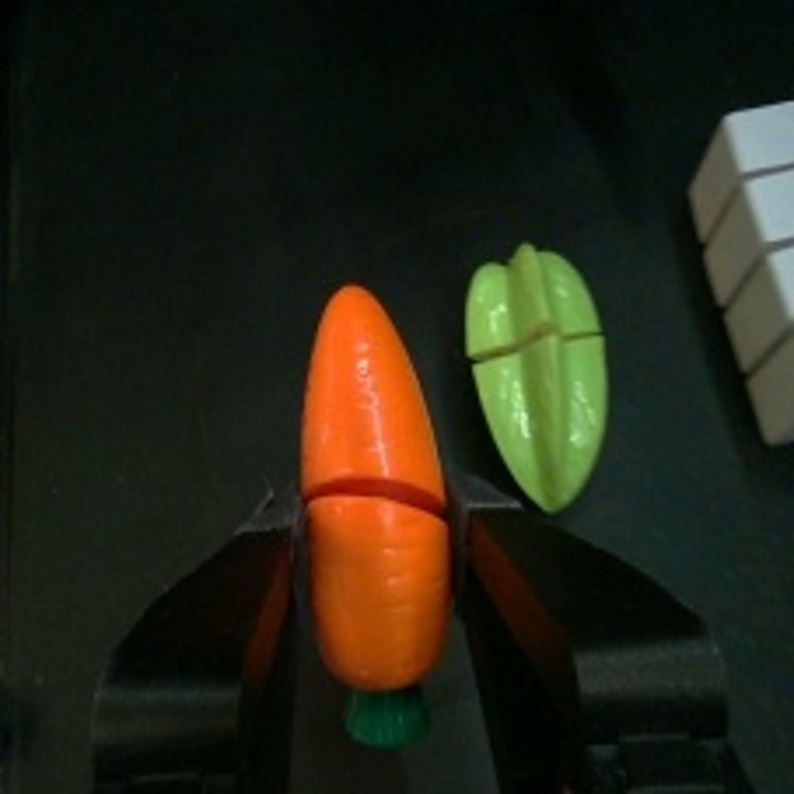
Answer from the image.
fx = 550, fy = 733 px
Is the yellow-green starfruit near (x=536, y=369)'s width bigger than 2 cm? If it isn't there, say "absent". yes
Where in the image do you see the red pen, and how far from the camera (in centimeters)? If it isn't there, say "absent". absent
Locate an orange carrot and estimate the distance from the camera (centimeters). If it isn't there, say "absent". (x=376, y=480), 12.2 cm
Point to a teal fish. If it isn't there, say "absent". absent
